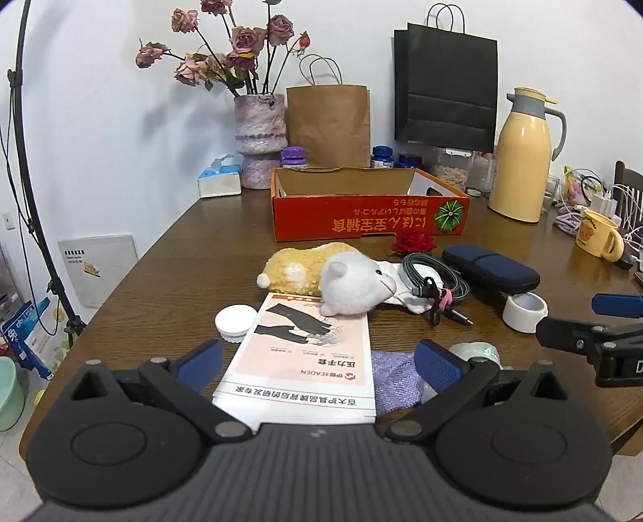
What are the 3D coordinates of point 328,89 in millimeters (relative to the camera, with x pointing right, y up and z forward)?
(23, 440, 647)

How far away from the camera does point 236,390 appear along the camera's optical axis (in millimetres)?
166

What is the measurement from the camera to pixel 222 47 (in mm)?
626

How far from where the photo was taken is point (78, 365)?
220mm

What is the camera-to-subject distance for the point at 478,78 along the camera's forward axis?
1.891ft

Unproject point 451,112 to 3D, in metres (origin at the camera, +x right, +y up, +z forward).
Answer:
(0.331, 0.391, 0.631)

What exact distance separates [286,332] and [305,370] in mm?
47

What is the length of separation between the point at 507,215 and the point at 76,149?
1315mm

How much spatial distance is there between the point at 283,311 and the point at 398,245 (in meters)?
0.21

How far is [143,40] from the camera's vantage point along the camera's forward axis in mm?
579

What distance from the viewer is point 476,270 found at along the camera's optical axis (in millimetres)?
325

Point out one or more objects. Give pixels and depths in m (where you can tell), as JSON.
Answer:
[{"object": "pink-and-white flat box", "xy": [306, 353], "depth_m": 0.206}, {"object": "yellow cup", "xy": [598, 238]}, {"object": "wooden table", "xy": [193, 257], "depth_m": 0.416}]

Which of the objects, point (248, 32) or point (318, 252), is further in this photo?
point (248, 32)

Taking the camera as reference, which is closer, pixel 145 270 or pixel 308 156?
pixel 145 270

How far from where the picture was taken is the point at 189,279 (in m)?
0.36

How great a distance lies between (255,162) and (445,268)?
53.2 centimetres

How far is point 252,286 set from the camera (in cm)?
35.2

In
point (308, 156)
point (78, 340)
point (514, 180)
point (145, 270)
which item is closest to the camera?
point (78, 340)
